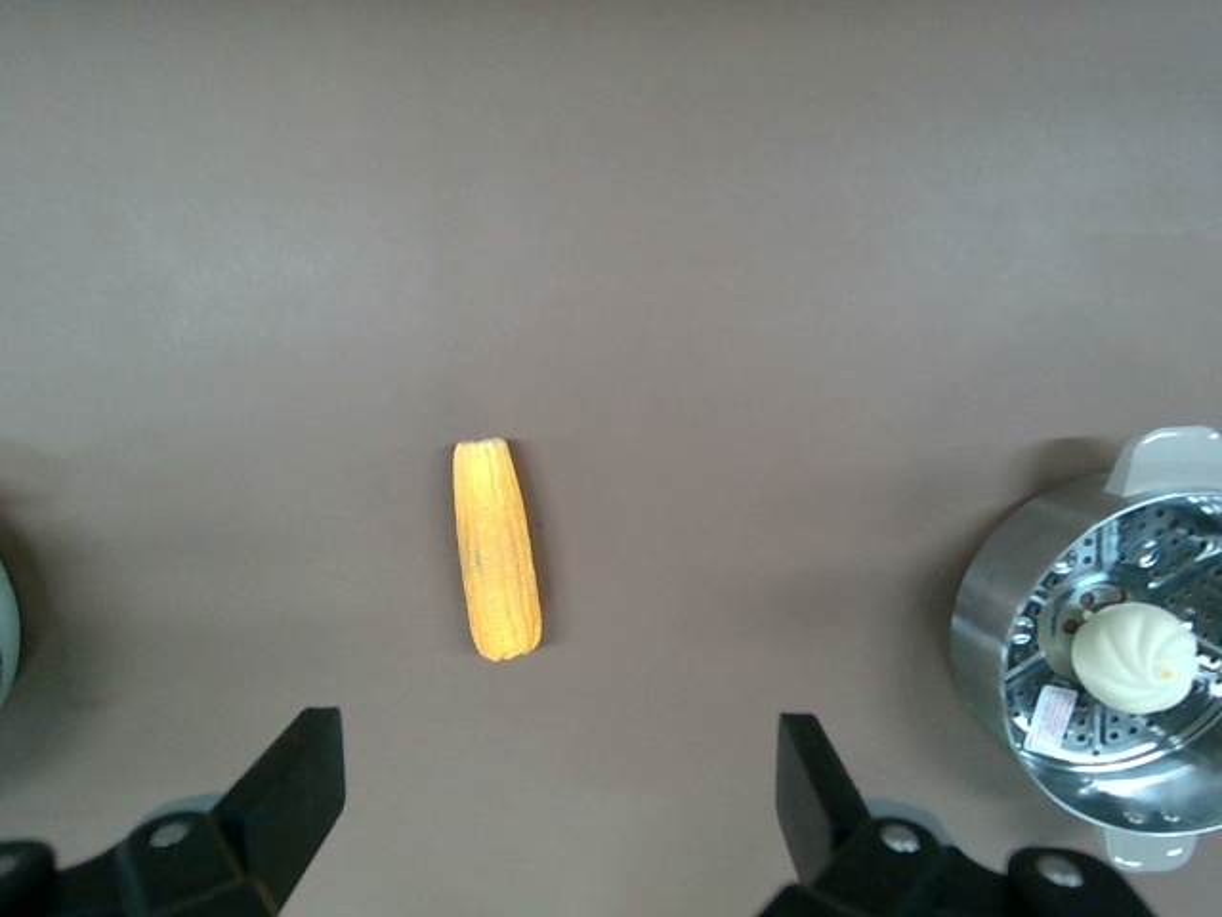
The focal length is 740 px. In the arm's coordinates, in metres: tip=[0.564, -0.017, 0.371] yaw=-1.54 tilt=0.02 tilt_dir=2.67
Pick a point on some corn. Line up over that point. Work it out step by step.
Corn: at (489, 511)
Going straight down, the gripper lands at: (599, 477)
Gap right in the picture: about -0.074 m
Gap up in the picture: about -0.016 m
Picture right, in the arm's axes = (cos(yaw), sin(yaw)) = (cos(-1.54), sin(-1.54)) = (0.031, -1.000)
Picture up, in the arm's axes = (-sin(yaw), cos(yaw)) = (1.000, 0.031)
Move = gap right * picture right + gap up * picture up = -0.074 * (0.031, -1.000) + (-0.016) * (1.000, 0.031) = (-0.018, 0.074) m
New position = tip + move = (0.564, -0.017) + (-0.018, 0.074) = (0.546, 0.057) m
Length of the move = sqrt((-0.018)^2 + 0.074^2) = 0.076 m
Lined up to begin with (within 0.02 m)? 0.076 >= 0.02, so no
